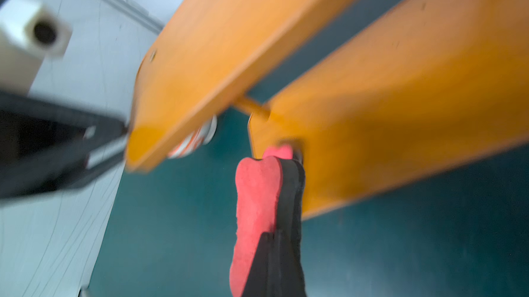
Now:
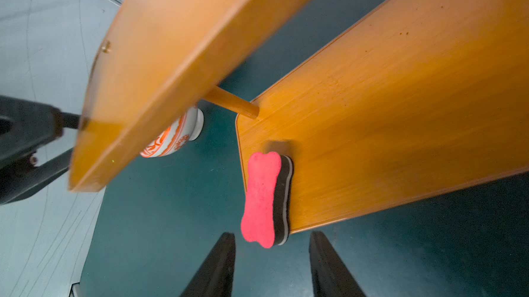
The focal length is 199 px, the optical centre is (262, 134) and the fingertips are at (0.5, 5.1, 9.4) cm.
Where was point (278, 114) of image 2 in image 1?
[288, 115]
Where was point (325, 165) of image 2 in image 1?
[329, 157]
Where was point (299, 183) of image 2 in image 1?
[308, 172]
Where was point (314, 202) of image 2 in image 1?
[320, 188]
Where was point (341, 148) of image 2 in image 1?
[343, 142]
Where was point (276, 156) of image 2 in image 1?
[287, 151]
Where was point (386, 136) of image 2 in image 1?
[381, 130]
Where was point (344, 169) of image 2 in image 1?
[345, 160]
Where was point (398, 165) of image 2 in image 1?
[391, 154]
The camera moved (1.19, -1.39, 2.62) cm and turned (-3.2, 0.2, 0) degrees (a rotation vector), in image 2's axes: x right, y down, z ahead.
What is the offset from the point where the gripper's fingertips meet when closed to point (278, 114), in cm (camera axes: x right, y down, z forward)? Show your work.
Same point in image 1: (288, 115)
Lens distortion: small
With the camera's turn undone = (288, 115) rotated by (3.2, -0.2, 0) degrees = (287, 104)
Parallax in y = 104 − 114 = -10 px
Pixels from centre = 104 − 134 = -30 px
Depth = (focal length × move down − pixels from centre × move ahead) ÷ parallax = (199 × (-1.39) − (-30) × 2.62) ÷ (-10) = (-276.61 − (-78.6)) ÷ (-10) = -198.01 ÷ (-10) = 19.8 cm
Right of the camera = (x − centre x) × depth ÷ focal length = (278 − 262) × 19.8 ÷ 199 = 1.6 cm
Down from the camera = (y − centre y) × depth ÷ focal length = (114 − 134) × 19.8 ÷ 199 = -2.0 cm
Offset = (right, down, depth) − fingertips = (1.6, -2.0, 19.8) − (0.5, 5.1, 9.4) = (1.1, -7.1, 10.4) cm
Would the fingertips close on that exact spot? no
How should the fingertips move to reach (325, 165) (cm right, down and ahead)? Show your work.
Same point in image 1: (329, 157)
Lens distortion: small
With the camera's turn undone = (329, 157) rotated by (3.2, -0.2, 0) degrees = (328, 146)
Parallax in y = 146 − 165 = -19 px
Pixels from centre = 146 − 134 = 12 px
Depth = (focal length × move down − pixels from centre × move ahead) ÷ parallax = (199 × (-1.39) − 12 × 2.62) ÷ (-19) = (-276.61 − 31.44) ÷ (-19) = -308.05 ÷ (-19) = 16.2 cm
Right of the camera ≈ 5.1 cm
Down from the camera ≈ 2.3 cm
Offset = (right, down, depth) − fingertips = (5.1, 2.3, 16.2) − (0.5, 5.1, 9.4) = (4.6, -2.8, 6.8) cm
Would the fingertips close on that exact spot? no
